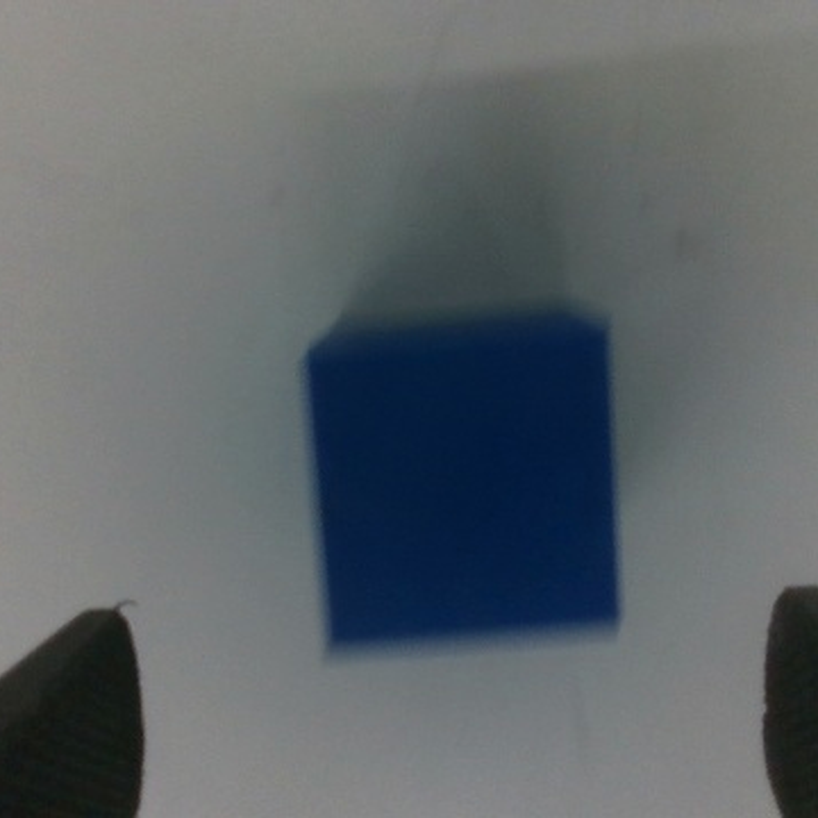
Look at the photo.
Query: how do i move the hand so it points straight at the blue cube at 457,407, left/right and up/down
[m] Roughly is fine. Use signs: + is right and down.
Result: [+0.00, -0.01]
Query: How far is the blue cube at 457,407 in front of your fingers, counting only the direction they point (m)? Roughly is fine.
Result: 0.06
